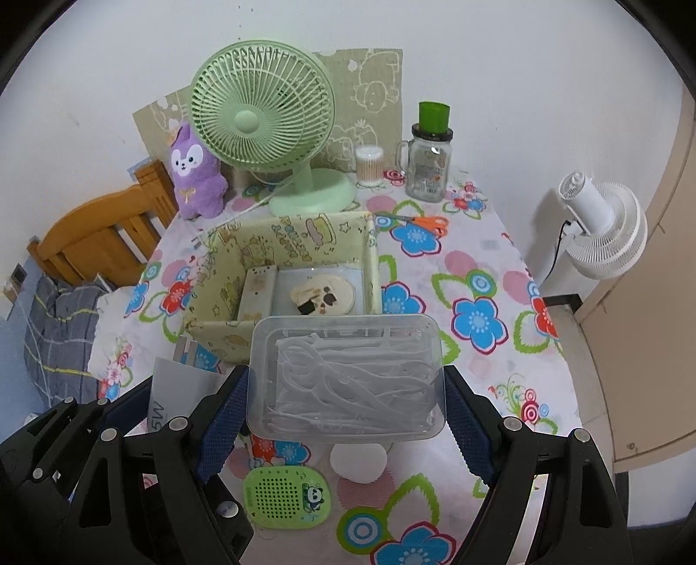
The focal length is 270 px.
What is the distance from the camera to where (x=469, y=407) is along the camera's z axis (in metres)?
0.080

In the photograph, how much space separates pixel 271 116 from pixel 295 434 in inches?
13.14

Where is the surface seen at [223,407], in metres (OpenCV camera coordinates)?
(-0.043, 0.039, 0.081)

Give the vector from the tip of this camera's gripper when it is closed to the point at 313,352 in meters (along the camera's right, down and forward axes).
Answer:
(-0.016, -0.011, -0.010)

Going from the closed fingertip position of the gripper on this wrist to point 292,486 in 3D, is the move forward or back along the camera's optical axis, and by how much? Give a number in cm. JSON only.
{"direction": "forward", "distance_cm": 8.8}

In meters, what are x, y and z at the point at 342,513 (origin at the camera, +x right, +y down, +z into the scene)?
(-0.004, 0.217, 0.204)

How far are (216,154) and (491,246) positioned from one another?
47.2cm

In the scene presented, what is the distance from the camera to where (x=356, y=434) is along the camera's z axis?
0.104m

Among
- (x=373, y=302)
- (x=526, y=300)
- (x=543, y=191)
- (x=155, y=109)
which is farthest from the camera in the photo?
(x=543, y=191)

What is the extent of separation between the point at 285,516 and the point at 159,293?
40.8cm

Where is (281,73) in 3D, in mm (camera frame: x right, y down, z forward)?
(-74, -256, 220)

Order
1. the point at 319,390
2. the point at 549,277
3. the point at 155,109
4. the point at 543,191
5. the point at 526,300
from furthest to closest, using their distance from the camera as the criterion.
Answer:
1. the point at 549,277
2. the point at 543,191
3. the point at 155,109
4. the point at 526,300
5. the point at 319,390

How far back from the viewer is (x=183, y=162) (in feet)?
1.383

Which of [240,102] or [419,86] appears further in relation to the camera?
[419,86]

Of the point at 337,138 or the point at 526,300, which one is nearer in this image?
the point at 526,300

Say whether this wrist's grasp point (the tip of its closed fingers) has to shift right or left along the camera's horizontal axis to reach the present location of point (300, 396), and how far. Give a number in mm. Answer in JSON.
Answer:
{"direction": "left", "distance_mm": 21}

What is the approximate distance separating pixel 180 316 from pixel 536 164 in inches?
34.12

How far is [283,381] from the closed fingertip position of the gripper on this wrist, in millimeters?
33

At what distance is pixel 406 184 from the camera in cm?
47.3

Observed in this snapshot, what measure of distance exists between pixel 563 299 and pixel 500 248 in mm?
1122

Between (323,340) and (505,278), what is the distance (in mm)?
344

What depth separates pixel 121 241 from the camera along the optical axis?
63.8 cm

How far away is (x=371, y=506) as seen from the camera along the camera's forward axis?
0.207 m

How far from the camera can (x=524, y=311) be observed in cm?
31.8

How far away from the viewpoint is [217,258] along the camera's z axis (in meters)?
0.301

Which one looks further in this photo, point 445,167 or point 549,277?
point 549,277

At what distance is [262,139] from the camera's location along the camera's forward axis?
11.69 inches
